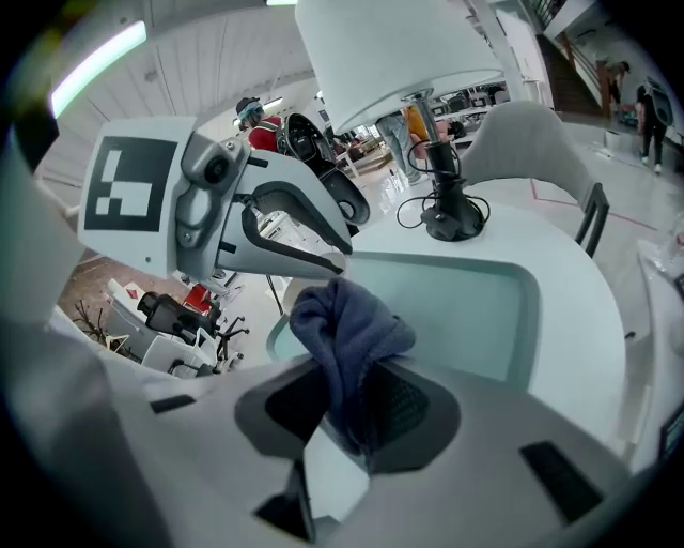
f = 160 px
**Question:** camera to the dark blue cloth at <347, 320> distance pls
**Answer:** 0.097 meters

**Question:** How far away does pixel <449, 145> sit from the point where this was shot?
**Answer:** 0.152 meters

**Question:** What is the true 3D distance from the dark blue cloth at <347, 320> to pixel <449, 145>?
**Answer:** 0.238 meters

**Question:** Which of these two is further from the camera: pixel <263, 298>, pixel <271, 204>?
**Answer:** pixel <263, 298>

